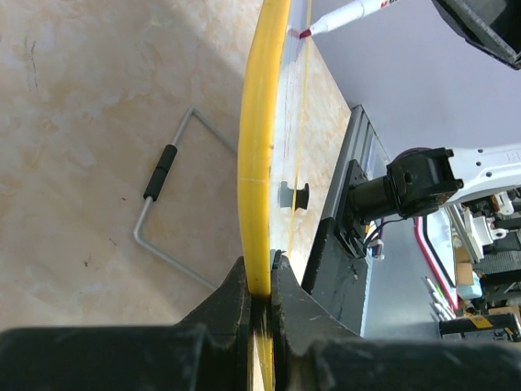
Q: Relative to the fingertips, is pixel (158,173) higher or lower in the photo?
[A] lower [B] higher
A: [B] higher
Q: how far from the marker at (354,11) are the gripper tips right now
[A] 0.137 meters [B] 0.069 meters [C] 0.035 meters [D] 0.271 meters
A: [A] 0.137 meters
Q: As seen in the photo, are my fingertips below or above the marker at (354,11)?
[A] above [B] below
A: [B] below
